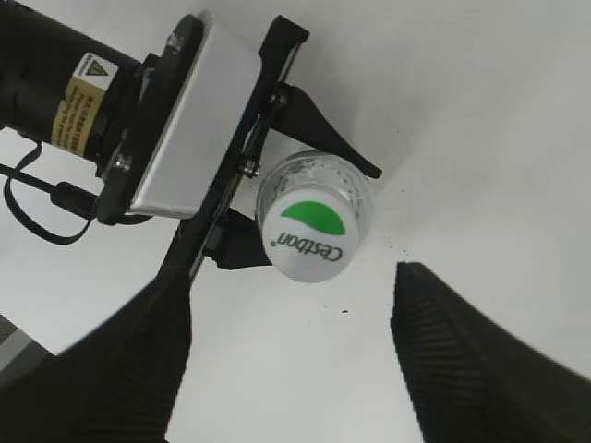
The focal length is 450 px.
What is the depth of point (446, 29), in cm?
30.4
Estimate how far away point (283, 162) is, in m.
0.219
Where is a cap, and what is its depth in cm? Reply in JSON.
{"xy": [313, 238], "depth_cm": 14.7}
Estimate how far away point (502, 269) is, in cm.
31.7
